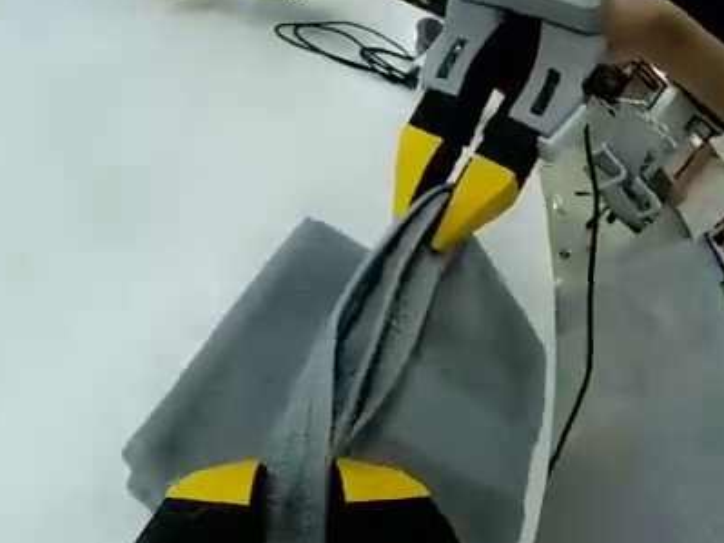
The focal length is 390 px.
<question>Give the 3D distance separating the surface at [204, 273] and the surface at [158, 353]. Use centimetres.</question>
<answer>5.6</answer>
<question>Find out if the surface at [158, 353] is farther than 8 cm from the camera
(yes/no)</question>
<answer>Yes.</answer>
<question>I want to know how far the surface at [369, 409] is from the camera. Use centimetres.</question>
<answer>13.3</answer>
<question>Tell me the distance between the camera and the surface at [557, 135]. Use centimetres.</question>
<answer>14.9</answer>
